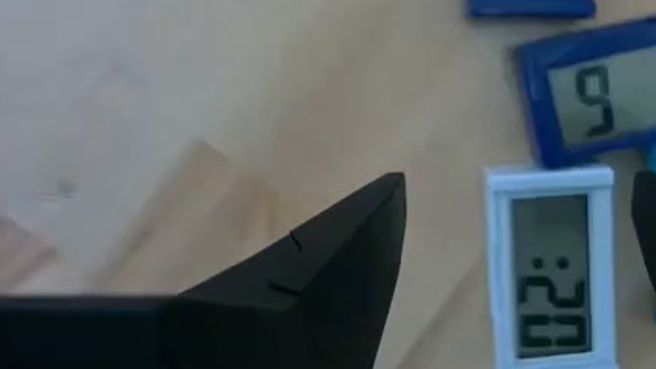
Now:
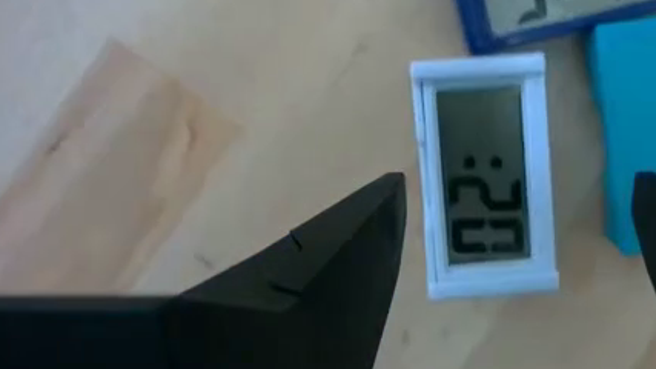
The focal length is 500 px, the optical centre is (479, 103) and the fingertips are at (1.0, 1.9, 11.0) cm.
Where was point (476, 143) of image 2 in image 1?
[545, 246]
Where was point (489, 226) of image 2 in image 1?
[554, 322]
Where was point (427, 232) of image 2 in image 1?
[498, 327]
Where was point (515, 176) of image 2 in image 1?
[579, 276]
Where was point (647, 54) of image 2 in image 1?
out of view
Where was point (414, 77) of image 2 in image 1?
[491, 188]
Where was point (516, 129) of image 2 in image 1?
[582, 234]
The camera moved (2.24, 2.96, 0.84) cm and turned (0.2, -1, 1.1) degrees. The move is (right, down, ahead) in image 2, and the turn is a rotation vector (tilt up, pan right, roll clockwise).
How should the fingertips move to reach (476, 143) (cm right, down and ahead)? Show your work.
Match in image 1: (545, 246)
Lens distortion: small
Corrected for the turn = (545, 246) rotated by (-0.2, 1, -1.1) degrees = (557, 247)
Shift in y = 247 - 143 = 104 px
Pixels from centre = 247 - 103 = 144 px
Depth = (focal length × move down - pixels from centre × move ahead) / shift = (500 × 2.96 - 144 × 0.84) / 104 = (1480 - 120.96) / 104 = 1359.04 / 104 = 13.1 cm
Right of the camera = (x - centre x) × depth / focal length = (476 - 479) × 13.1 / 500 = -0.1 cm
Down from the camera = (y - centre y) × depth / focal length = (143 - 103) × 13.1 / 500 = 1.0 cm
From the fingertips = (right, down, depth) - fingertips = (-0.1, 1.0, 13.1) - (1.0, 1.9, 11.0) = (-1.1, -0.9, 2.1) cm
If I closed now, would that point be between the fingertips? no
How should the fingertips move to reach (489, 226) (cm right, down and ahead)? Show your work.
Match in image 1: (554, 322)
Lens distortion: small
Corrected for the turn = (554, 322) rotated by (-0.2, 1, -1.1) degrees = (567, 323)
Shift in y = 323 - 226 = 97 px
Pixels from centre = 323 - 103 = 220 px
Depth = (focal length × move down - pixels from centre × move ahead) / shift = (500 × 2.96 - 220 × 0.84) / 97 = (1480 - 184.8) / 97 = 1295.2 / 97 = 13.4 cm
Right of the camera = (x - centre x) × depth / focal length = (489 - 479) × 13.4 / 500 = 0.3 cm
Down from the camera = (y - centre y) × depth / focal length = (226 - 103) × 13.4 / 500 = 3.3 cm
From the fingertips = (right, down, depth) - fingertips = (0.3, 3.3, 13.4) - (1.0, 1.9, 11.0) = (-0.7, 1.4, 2.4) cm
If I closed now, would that point be between the fingertips? no
